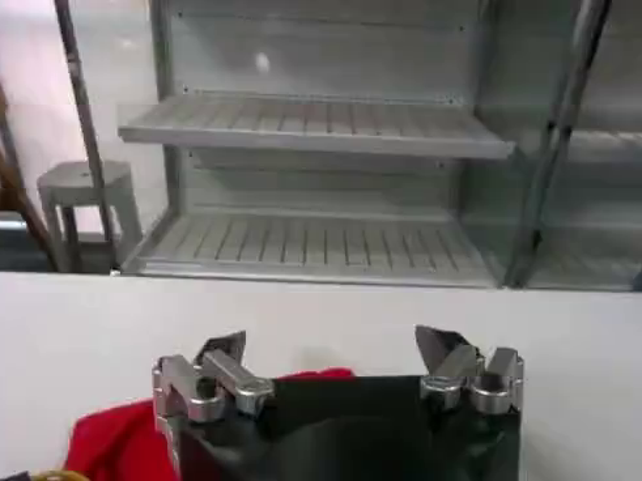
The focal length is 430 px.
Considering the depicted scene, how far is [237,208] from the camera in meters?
1.417

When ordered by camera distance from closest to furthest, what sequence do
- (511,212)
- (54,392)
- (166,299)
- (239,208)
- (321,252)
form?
(54,392), (166,299), (511,212), (321,252), (239,208)

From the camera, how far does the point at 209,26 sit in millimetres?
1202

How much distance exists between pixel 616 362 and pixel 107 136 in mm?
990

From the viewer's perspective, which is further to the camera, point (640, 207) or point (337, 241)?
point (337, 241)

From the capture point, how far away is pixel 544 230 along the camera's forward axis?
0.966 metres

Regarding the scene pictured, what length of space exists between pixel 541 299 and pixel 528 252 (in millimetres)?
717

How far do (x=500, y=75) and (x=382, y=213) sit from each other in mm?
515

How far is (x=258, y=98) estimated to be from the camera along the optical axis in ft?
4.100

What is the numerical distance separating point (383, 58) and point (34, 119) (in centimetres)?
126.2

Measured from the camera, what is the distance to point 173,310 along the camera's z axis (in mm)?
306

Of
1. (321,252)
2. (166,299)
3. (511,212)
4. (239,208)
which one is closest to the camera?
(166,299)

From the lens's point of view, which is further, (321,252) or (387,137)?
(321,252)

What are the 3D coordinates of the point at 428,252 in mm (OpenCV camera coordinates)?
(312, 37, 1261)

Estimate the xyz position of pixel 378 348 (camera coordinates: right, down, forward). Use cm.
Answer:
(3.7, 7.0, 27.9)

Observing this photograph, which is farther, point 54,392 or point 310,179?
point 310,179

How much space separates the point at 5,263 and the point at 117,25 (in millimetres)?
1439

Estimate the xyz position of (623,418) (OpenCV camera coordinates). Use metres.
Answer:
(0.169, 0.100, 0.236)

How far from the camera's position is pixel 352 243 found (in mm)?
1299

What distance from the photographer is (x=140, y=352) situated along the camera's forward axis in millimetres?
269

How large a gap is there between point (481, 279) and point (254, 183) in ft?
2.419

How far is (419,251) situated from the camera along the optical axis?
1.268 metres

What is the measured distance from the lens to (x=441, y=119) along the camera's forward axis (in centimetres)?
113.6
